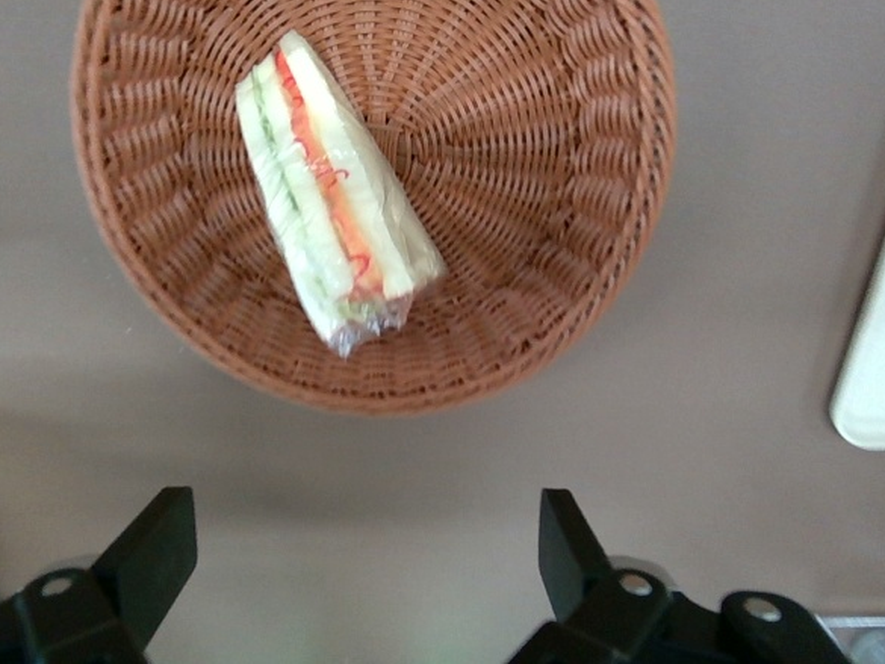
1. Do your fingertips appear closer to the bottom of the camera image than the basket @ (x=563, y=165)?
Yes.
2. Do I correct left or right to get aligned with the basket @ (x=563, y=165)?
The answer is right.
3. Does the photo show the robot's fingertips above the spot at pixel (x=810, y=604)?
Yes.
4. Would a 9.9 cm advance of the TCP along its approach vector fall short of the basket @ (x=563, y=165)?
Yes.
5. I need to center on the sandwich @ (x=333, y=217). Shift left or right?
Hmm, left.
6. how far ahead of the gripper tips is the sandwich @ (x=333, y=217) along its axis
The sandwich @ (x=333, y=217): 0.10 m.
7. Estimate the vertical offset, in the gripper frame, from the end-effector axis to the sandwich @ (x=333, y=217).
It's 0.08 m up.
